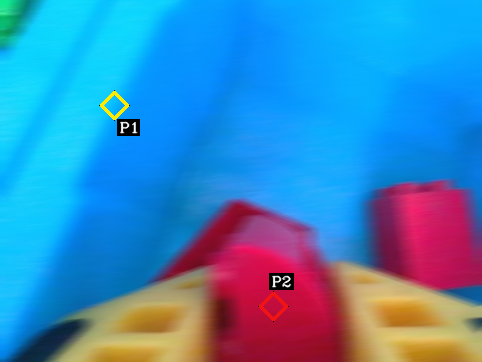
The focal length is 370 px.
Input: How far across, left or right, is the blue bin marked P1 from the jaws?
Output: Left by 2.8cm
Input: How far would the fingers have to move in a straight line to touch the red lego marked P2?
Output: 2.9cm
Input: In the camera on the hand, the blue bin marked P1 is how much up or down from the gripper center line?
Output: Up by 5.1cm
